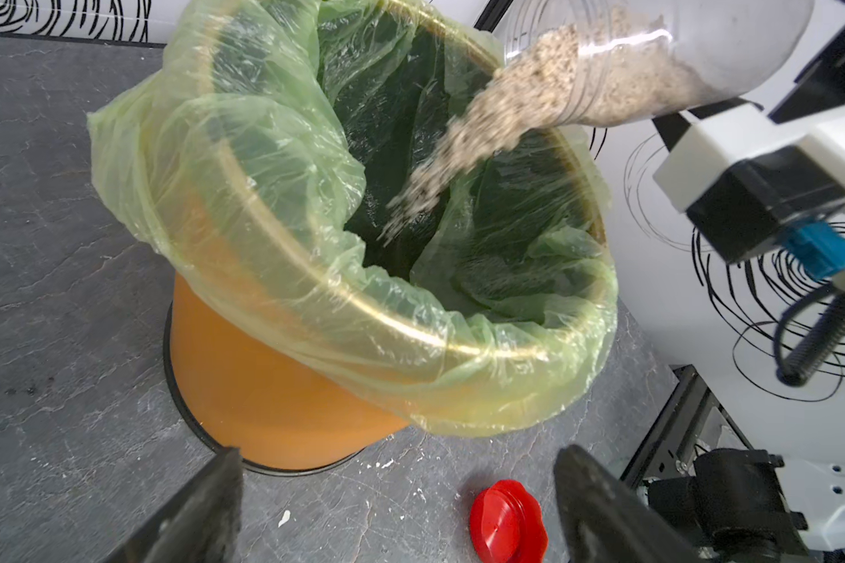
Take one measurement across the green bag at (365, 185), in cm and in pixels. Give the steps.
Physical size ≈ 21.2 cm
Edge pixels: (177, 28), (595, 376)
Size in pixels = √((595 − 177)² + (376 − 28)²) = 544 px
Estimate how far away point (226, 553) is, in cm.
8.5
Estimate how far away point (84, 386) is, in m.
0.285
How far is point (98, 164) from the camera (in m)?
0.153
